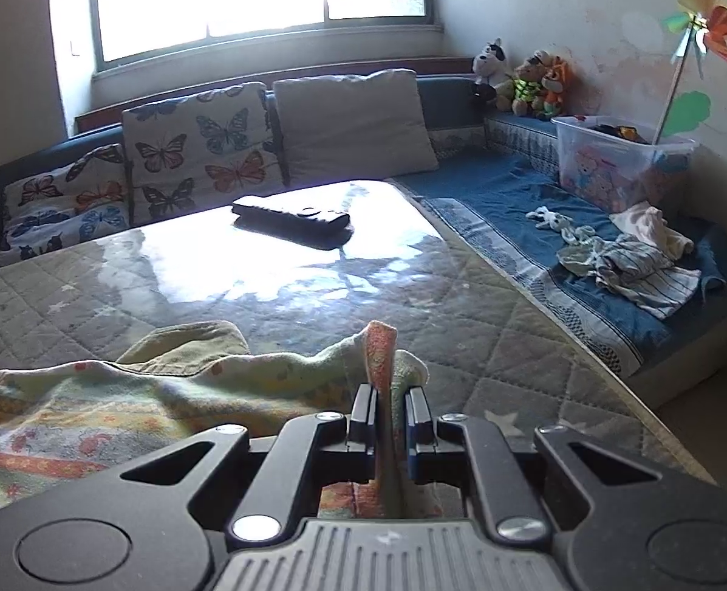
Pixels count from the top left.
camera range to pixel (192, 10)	210 cm.
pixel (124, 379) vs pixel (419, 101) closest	Pixel (124, 379).
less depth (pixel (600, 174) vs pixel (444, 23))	Pixel (600, 174).
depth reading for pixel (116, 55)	208 cm.
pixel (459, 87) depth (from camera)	183 cm.
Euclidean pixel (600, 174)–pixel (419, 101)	86 cm.
